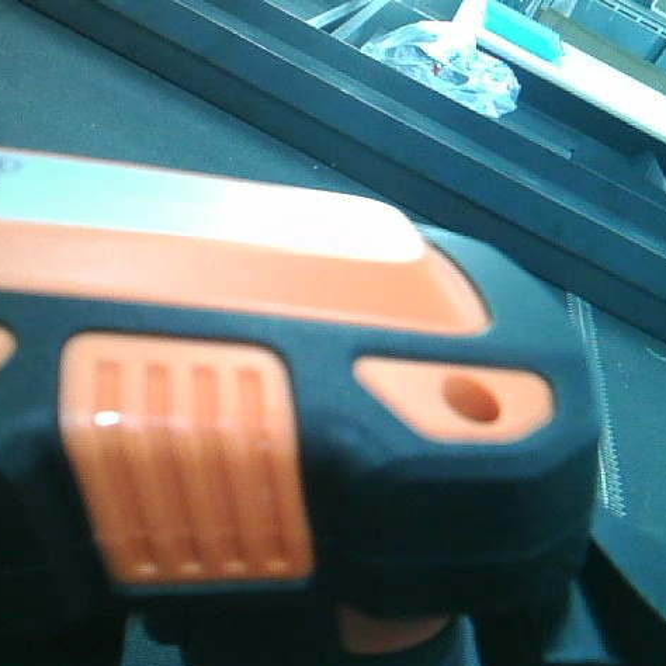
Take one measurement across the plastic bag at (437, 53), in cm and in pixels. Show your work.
Physical span ≈ 26.9 cm
Edges: (395, 31), (517, 94)
Apparent span = √((517 - 395)² + (94 - 31)²) = 137 px
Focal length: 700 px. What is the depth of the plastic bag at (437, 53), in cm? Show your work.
Distance = focal length × physical span / apparent span = 700 × 26.9 / 137 = 137.4 cm
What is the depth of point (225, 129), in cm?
69.4
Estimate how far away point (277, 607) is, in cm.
6.5
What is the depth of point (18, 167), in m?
0.08
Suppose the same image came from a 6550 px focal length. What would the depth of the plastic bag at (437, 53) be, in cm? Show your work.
Distance = focal length × physical span / apparent span = 6550 × 26.9 / 137 = 1286.1 cm
